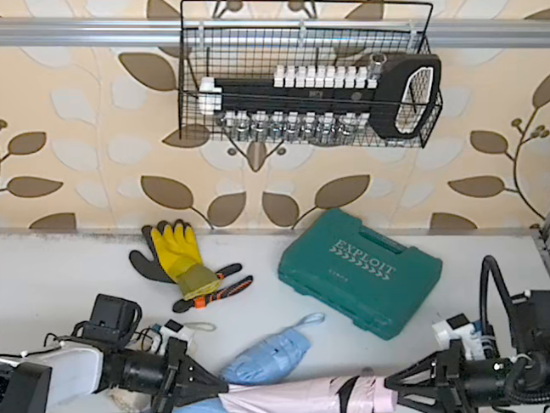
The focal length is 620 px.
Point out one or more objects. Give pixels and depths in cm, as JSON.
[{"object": "black socket set holder", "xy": [394, 95], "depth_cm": 85.3}, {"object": "green plastic tool case", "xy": [333, 260], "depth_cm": 112.5}, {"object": "yellow black work glove", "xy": [172, 255], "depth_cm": 115.9}, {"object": "orange black pliers", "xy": [182, 304], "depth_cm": 110.6}]
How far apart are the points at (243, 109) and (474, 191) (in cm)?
55.6
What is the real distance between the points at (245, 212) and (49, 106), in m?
0.413
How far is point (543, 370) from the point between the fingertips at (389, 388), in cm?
21.5
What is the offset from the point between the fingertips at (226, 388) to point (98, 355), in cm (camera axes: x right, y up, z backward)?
-15.5, 6.3, 15.6
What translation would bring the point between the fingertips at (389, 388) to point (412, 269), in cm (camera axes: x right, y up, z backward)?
12.3, 16.8, -29.3
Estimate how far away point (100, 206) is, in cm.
122.0
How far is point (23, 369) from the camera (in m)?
0.555
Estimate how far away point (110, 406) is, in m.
0.985
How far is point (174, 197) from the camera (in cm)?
119.9
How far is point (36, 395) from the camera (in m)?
0.547
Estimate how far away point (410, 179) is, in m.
1.178
